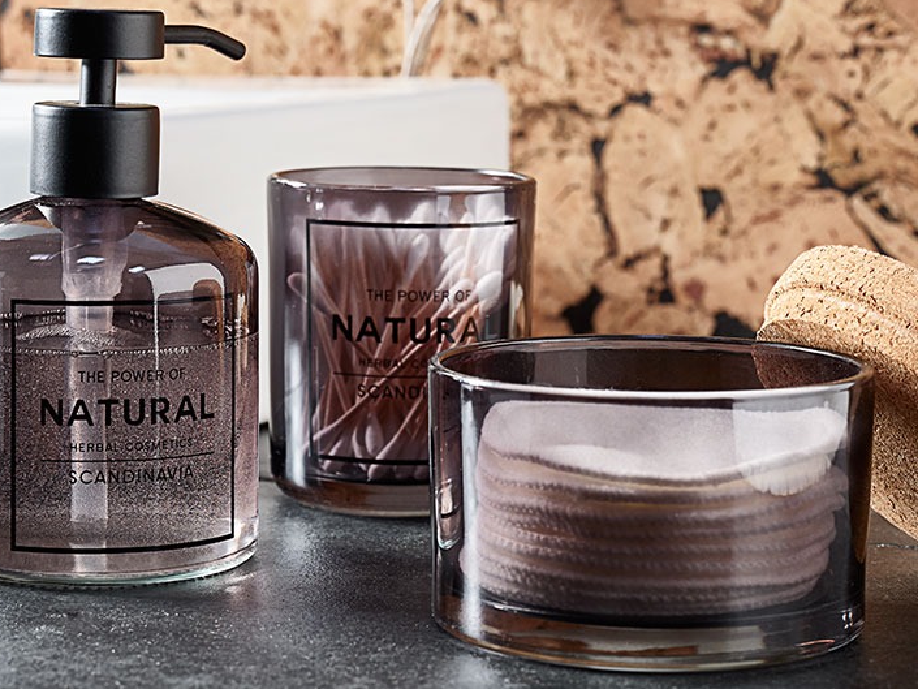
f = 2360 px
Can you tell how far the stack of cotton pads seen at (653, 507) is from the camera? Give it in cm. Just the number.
58.5
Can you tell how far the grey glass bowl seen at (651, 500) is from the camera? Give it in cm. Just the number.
58.5
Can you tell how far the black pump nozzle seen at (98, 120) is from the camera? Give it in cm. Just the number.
65.7
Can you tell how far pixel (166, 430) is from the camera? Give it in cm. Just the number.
65.3
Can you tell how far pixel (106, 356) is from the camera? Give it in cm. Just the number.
64.9
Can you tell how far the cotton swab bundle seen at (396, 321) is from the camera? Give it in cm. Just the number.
72.0
